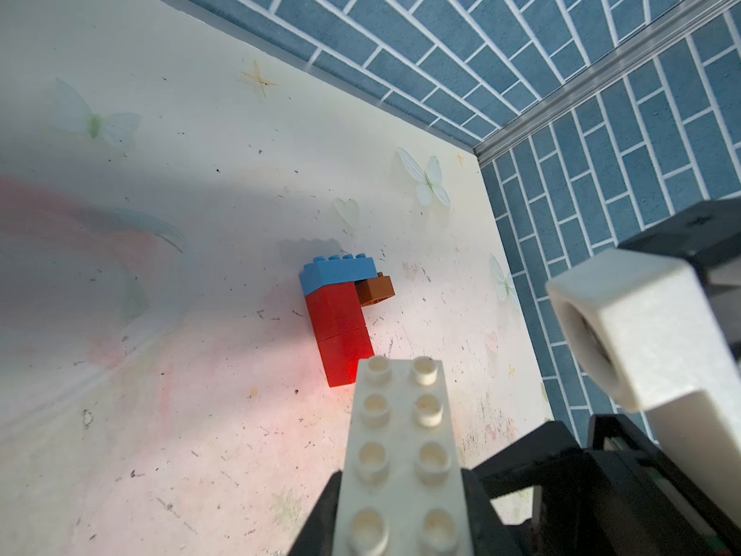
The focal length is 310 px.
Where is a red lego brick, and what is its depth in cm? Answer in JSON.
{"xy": [344, 348], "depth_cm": 24.6}
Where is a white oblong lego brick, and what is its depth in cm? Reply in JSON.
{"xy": [369, 529], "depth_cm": 7.1}
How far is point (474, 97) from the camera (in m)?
0.52
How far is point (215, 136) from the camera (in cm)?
25.0
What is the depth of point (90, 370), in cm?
16.8
